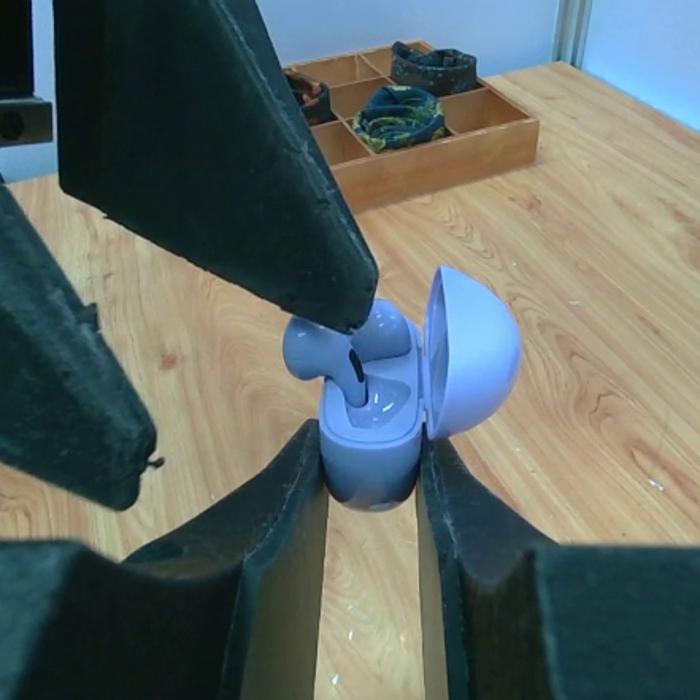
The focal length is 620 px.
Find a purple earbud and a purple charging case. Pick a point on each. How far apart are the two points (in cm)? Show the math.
Purple earbud: pixel (319, 350), depth ≈ 11.8 cm
Purple charging case: pixel (372, 432), depth ≈ 11.5 cm
Difference across the image ≈ 1.8 cm
Depth difference = 11.8 - 11.5 = 0.3 cm
Distance = √(difference across the image² + depth difference²) = √(1.8² + 0.3²) = 1.8 cm
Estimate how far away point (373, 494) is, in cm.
11.8
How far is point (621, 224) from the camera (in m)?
0.55
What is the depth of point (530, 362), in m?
0.43
